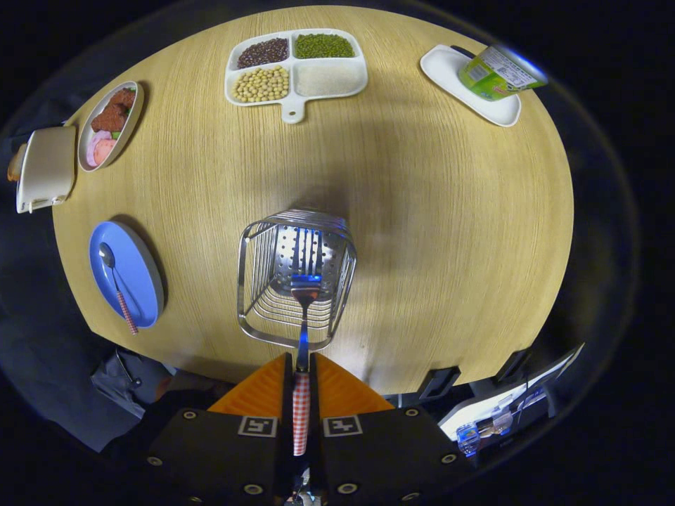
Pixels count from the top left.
[request] closer to camera: point (x=370, y=362) or point (x=163, y=222)? Tell me briefly.
[reply] point (x=163, y=222)
[request] closer to camera: point (x=460, y=159) or point (x=398, y=361)? Tell me briefly.
[reply] point (x=460, y=159)
[request] closer to camera: point (x=457, y=316) or point (x=451, y=182)? Tell me briefly.
[reply] point (x=451, y=182)
[request] how far point (x=460, y=159) from point (x=370, y=362)
Answer in centimetres. Round it. Tell me briefly.
[reply] About 33 cm.
[request] Estimate the true distance between point (x=163, y=222) and point (x=398, y=361). Answer in centimetres. Round it. Tell me briefly.
[reply] roughly 41 cm
[request] 8 cm — is point (x=432, y=135) closer than that to the camera? Reply YES or NO.
[reply] NO.
[request] Can you estimate how far point (x=432, y=135) is from point (x=451, y=182) (centimetres)? Round it. Tell me briefly.
[reply] Looks like 6 cm.
